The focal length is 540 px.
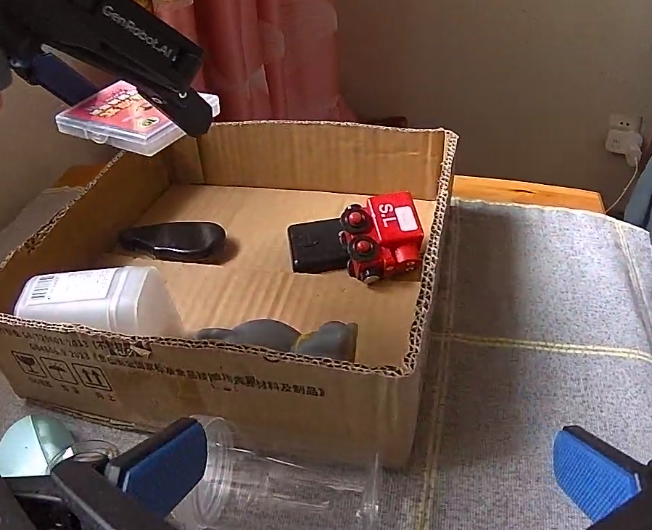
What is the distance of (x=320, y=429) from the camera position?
0.772ft

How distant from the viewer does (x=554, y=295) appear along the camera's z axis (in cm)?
34.4

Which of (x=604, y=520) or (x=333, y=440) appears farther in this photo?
(x=333, y=440)

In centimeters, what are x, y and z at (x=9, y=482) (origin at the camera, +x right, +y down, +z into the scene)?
(-6.0, 3.9, 8.2)

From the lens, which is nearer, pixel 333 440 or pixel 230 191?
pixel 333 440

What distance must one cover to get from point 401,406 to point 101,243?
10.73 inches

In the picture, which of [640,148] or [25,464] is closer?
[25,464]

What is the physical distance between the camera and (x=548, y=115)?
1179 millimetres

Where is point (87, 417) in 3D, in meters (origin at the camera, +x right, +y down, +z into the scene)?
(-0.143, 0.087, 0.288)

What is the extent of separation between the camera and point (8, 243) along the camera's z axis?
445 mm

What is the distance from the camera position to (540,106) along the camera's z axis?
117.2 centimetres

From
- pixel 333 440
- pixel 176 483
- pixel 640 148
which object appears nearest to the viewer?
pixel 176 483

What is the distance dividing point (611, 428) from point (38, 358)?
316mm

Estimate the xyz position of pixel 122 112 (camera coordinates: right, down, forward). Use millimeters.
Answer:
(-111, -83, 272)

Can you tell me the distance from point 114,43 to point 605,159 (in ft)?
4.239

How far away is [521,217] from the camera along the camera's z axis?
41.6 cm

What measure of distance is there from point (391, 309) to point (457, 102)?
40.50 inches

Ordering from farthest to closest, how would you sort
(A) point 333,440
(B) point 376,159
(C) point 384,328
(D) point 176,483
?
(B) point 376,159, (C) point 384,328, (A) point 333,440, (D) point 176,483

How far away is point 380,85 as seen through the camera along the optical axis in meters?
1.242

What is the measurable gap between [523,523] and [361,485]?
0.268 feet

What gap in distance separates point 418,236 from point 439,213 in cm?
3.6

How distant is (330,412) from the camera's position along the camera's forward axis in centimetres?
22.7

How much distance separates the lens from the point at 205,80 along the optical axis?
681 mm
